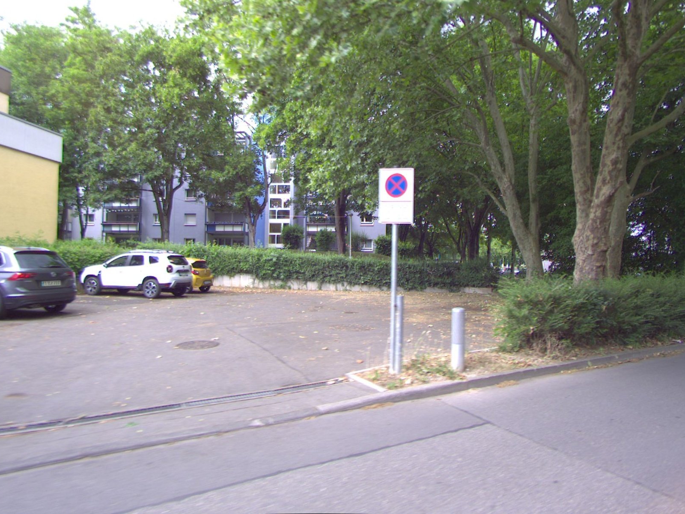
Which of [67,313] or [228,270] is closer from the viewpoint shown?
[67,313]

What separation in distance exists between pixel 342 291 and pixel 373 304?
540cm

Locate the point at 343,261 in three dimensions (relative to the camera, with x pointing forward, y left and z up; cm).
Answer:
(2095, 0, -20)

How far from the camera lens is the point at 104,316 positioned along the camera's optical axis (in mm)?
9722

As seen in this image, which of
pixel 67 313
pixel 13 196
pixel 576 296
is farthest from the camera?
pixel 13 196

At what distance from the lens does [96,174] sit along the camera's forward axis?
2518 centimetres

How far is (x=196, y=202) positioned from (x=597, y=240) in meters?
43.1

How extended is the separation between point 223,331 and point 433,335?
4021 mm

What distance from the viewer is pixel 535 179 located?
17.9 m

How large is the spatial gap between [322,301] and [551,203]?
10492mm

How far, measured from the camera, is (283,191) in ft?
152

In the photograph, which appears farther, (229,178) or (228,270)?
(229,178)

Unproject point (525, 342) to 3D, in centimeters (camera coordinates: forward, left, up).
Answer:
(658, -279, -126)

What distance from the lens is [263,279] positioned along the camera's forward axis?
21.9 meters

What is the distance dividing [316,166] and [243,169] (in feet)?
39.2

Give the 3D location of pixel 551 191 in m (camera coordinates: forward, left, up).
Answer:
(18.47, -8.88, 2.68)

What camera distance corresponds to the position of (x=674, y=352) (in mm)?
7400

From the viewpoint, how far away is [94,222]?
4719 cm

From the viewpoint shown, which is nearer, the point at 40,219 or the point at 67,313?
the point at 67,313

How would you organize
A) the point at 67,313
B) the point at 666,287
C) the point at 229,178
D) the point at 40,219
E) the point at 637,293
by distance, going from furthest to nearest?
1. the point at 229,178
2. the point at 40,219
3. the point at 67,313
4. the point at 666,287
5. the point at 637,293

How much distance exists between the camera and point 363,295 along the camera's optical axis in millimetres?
16361

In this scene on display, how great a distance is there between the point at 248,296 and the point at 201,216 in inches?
1324

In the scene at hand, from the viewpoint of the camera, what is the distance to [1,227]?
16.7m
